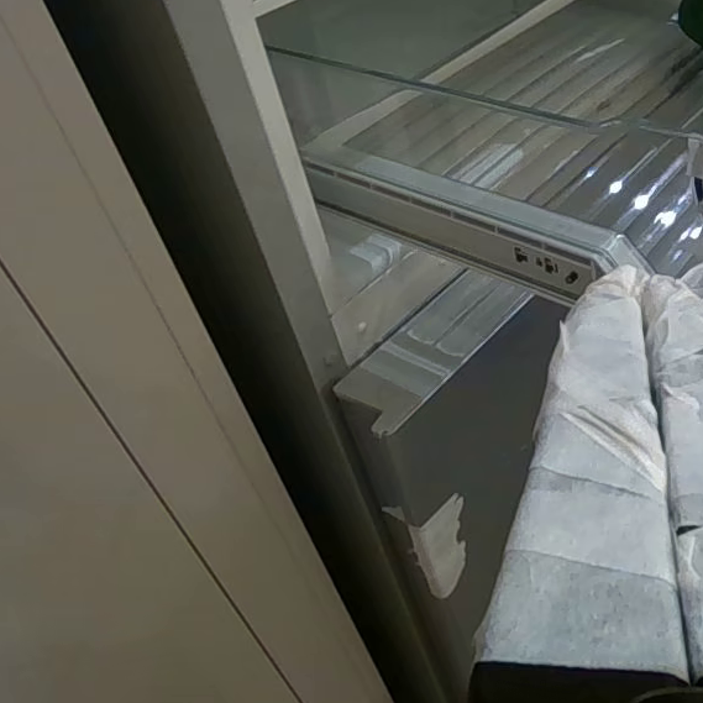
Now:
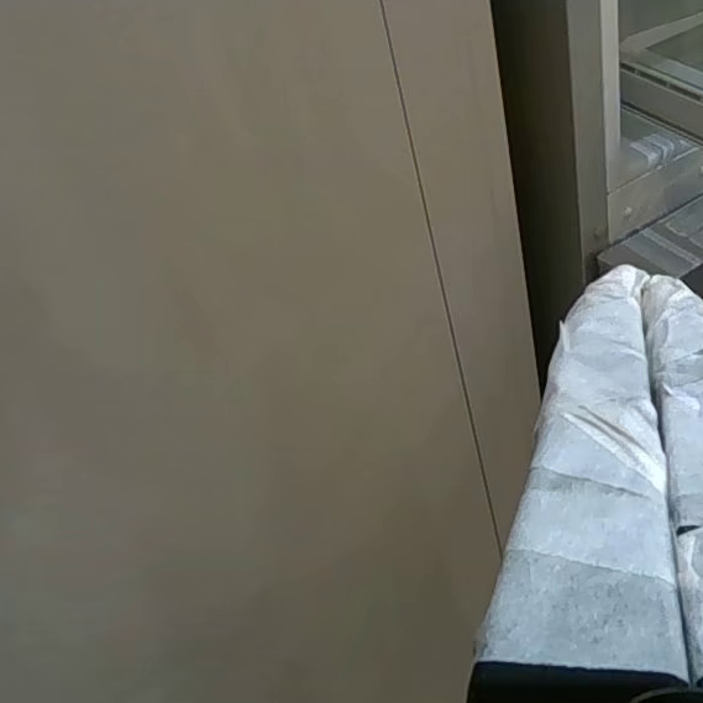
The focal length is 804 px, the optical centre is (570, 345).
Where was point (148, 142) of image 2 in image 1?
out of view
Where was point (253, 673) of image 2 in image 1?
out of view
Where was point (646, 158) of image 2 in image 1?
[370, 265]
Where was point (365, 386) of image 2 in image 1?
[61, 612]
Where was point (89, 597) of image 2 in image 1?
out of view
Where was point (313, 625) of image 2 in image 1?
out of view
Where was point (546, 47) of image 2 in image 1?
[203, 173]
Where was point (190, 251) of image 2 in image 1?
out of view
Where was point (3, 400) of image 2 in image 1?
out of view
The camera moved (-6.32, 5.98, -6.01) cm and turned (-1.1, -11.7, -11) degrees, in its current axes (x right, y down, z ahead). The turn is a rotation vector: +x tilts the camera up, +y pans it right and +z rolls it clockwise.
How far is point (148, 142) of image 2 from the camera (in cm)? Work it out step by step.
Match in image 1: out of view, so can't triangulate
Depth by eye ≈ 35.9 cm
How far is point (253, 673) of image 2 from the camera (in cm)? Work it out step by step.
Match in image 1: out of view, so can't triangulate
Depth by eye ≈ 61.2 cm
